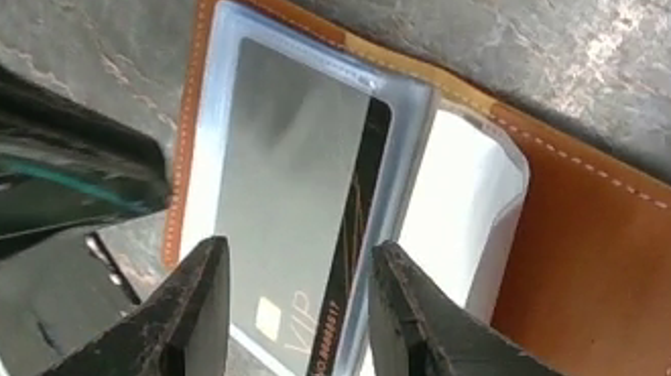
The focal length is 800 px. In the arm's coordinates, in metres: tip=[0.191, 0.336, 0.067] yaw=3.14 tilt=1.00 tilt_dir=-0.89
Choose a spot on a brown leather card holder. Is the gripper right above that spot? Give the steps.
Brown leather card holder: pixel (625, 271)
Spot straight below the gripper: (432, 216)
Gap right in the image ≈ 0.043 m
Gap up in the image ≈ -0.005 m
Image right, in the arm's axes = (cos(yaw), sin(yaw)) = (cos(3.14), sin(3.14)) = (-1.000, 0.002)
Image up, in the arm's axes = (-sin(yaw), cos(yaw)) = (-0.002, -1.000)
Move = gap right × image right + gap up × image up = 0.043 × (-1.000, 0.002) + (-0.005) × (-0.002, -1.000) = (-0.043, 0.005) m
New position = tip + move = (0.191, 0.336) + (-0.043, 0.005) = (0.148, 0.341) m
Distance to move = √((-0.043)² + 0.005²) = 0.043 m
Lined up (within 0.02 m)? 0.043 ≥ 0.02, so no
